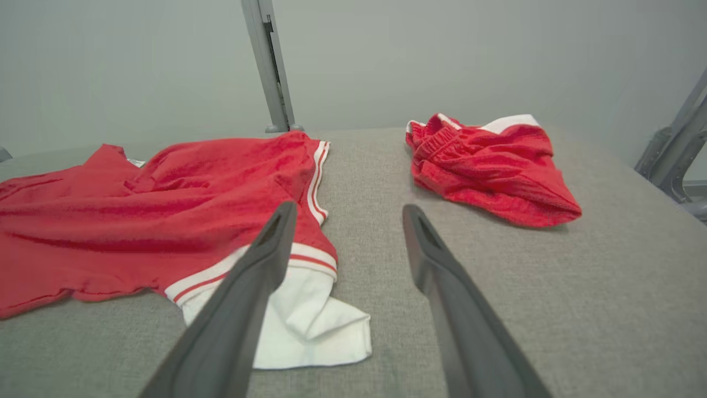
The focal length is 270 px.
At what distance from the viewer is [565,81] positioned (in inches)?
24.53

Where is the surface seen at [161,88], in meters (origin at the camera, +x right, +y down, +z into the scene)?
(-0.499, -0.282, 0.698)

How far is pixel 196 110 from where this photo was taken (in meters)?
0.732

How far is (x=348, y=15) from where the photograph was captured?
22.92 inches

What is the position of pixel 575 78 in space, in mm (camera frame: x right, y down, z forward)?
(520, -275, 616)

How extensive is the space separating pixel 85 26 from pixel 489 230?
0.950 m

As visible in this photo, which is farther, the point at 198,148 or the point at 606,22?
the point at 606,22

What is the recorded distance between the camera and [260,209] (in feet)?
0.692

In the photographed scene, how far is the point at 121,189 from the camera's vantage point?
272 millimetres

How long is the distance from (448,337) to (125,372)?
0.212 meters

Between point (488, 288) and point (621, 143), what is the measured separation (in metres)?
0.817

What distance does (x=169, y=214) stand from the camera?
0.254 meters

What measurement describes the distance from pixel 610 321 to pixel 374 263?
0.532ft

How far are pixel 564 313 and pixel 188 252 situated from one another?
28.0 cm

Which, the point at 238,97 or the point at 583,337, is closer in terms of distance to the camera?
the point at 583,337

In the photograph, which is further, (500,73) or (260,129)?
(260,129)

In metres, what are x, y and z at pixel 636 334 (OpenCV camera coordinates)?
(0.182, 0.089, 0.164)

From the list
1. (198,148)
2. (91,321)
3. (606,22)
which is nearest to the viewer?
(91,321)

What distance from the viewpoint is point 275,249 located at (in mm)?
85

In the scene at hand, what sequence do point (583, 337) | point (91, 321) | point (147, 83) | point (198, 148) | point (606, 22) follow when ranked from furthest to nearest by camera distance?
1. point (147, 83)
2. point (606, 22)
3. point (198, 148)
4. point (91, 321)
5. point (583, 337)

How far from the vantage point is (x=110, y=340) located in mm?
181

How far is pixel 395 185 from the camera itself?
29.2 centimetres

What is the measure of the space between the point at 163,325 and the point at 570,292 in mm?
291
